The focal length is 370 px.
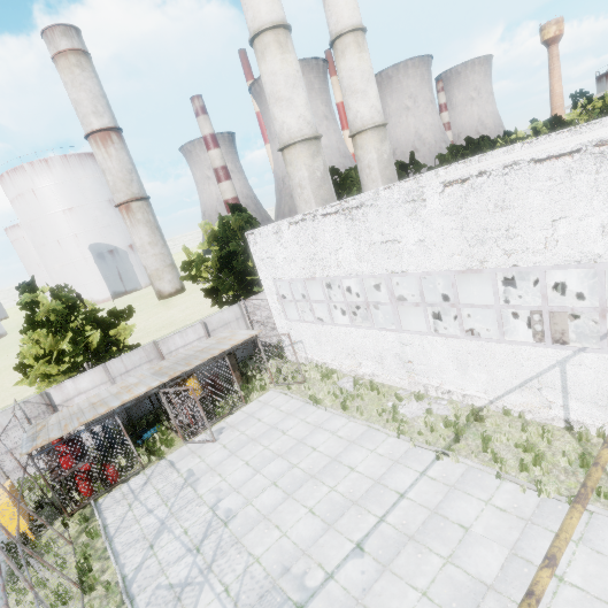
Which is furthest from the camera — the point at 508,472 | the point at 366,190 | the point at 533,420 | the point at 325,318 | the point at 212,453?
the point at 366,190

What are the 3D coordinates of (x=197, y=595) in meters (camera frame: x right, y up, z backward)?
(-2.79, -7.64, -9.19)

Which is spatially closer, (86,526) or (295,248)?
(86,526)

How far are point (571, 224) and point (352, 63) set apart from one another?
2340cm

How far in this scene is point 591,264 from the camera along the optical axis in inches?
356

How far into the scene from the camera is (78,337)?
20003 mm

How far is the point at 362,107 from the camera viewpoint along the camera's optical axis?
27475 millimetres

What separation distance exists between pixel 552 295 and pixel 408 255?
9362 millimetres

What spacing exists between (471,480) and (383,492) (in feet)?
8.31

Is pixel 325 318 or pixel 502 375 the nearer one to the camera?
pixel 502 375

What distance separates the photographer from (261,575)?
30.2 ft

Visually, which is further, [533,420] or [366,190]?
[366,190]

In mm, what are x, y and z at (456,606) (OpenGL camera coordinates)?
(3188, -6302, -7245)

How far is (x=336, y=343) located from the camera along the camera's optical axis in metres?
18.2

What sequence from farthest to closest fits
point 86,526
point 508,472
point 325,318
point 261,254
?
point 325,318 > point 261,254 > point 86,526 > point 508,472

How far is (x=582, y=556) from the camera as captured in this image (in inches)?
292

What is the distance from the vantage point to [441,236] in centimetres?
1176

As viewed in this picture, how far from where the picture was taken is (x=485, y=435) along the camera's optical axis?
36.9 feet

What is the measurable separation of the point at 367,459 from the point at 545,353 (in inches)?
253

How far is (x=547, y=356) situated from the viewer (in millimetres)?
10598

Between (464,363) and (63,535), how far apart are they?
15.3m

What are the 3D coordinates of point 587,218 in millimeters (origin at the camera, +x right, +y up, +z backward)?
(6712, 1988, -8753)

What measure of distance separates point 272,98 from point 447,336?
61.7 feet
